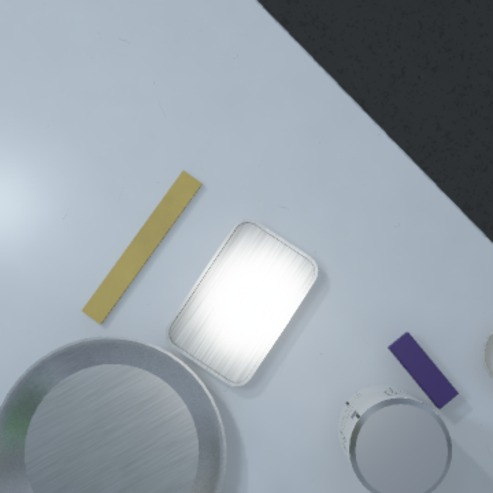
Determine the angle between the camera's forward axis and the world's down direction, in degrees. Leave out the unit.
4
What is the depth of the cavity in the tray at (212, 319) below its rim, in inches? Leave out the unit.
0.4
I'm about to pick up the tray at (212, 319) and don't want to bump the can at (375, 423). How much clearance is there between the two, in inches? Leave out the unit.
3.1
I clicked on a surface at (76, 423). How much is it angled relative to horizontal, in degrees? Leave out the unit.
0
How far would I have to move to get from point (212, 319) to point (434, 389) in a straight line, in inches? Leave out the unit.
7.6
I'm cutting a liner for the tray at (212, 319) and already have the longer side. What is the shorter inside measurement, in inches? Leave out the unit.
3.1
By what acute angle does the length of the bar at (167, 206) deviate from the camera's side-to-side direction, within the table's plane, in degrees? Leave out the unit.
55
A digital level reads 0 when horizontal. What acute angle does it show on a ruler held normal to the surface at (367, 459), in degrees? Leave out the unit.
90
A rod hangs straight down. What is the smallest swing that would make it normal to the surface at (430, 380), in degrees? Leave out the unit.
0
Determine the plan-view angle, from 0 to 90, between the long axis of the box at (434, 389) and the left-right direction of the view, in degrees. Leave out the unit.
51
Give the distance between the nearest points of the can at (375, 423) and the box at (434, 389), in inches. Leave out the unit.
0.4
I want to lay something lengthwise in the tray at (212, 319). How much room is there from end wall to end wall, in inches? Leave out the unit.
4.8
